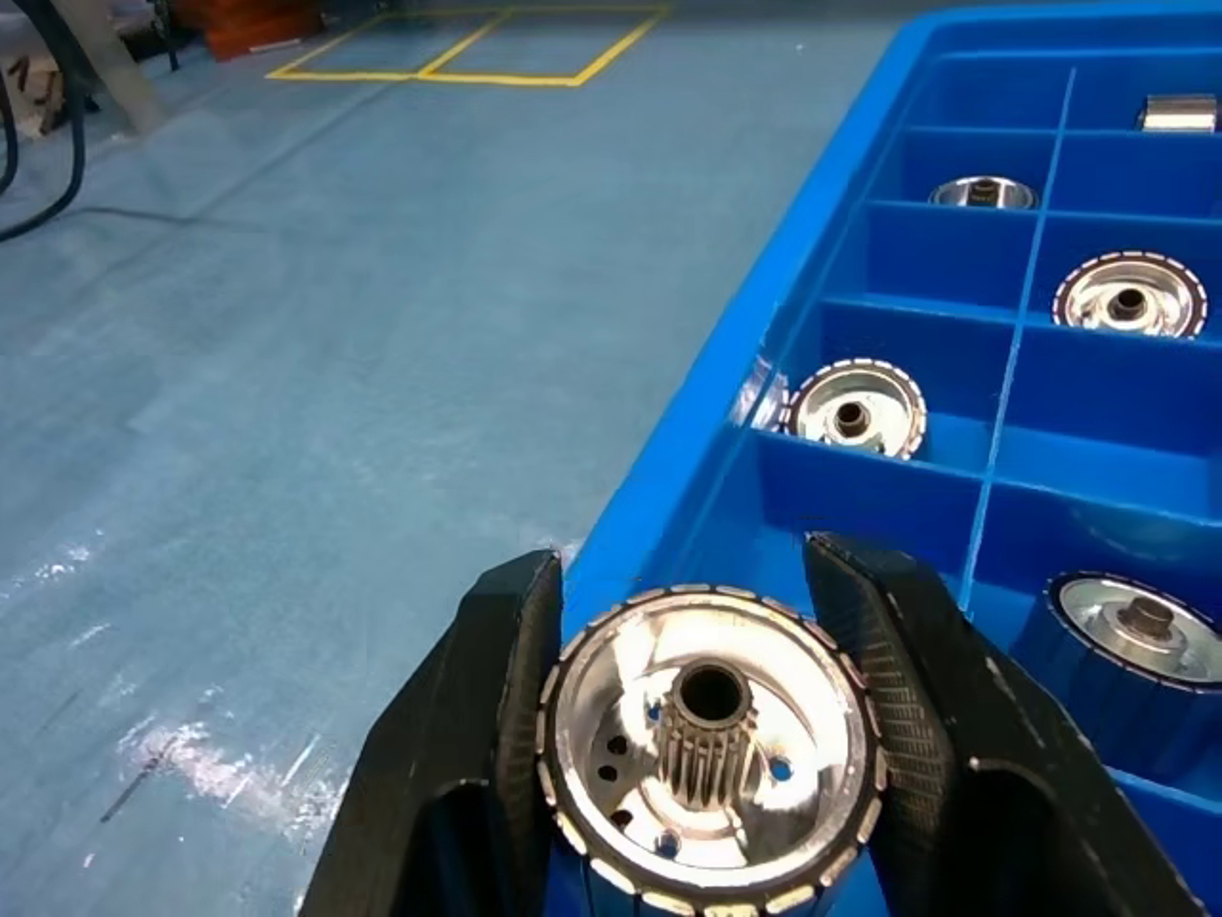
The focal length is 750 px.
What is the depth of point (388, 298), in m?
0.341
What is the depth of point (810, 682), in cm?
8.3
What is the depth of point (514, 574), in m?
0.094
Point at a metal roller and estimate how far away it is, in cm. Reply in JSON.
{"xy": [715, 768], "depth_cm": 7.6}
